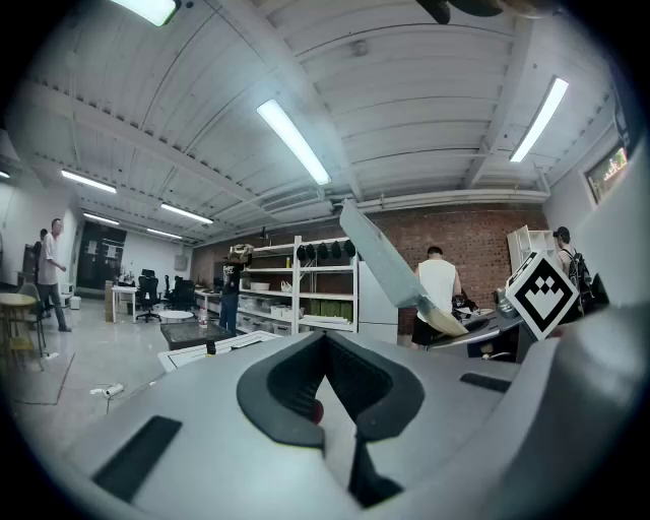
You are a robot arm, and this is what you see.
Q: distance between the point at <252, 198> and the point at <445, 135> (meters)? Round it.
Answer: 3.26
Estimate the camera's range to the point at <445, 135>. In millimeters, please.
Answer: 1257
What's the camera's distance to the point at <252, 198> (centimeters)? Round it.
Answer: 275
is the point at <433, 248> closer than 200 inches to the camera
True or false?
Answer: true
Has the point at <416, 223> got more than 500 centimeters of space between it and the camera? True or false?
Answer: false
